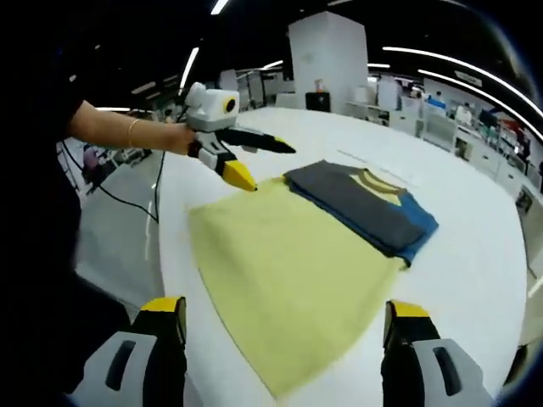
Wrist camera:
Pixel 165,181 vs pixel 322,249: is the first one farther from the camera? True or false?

true

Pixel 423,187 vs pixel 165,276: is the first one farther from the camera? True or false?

true

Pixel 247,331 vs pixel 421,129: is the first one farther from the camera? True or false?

false

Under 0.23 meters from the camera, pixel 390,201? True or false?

false

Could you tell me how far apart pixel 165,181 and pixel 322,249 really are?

Roughly 0.575 meters in a straight line.

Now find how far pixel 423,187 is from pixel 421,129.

My estimate is 2.058 meters.

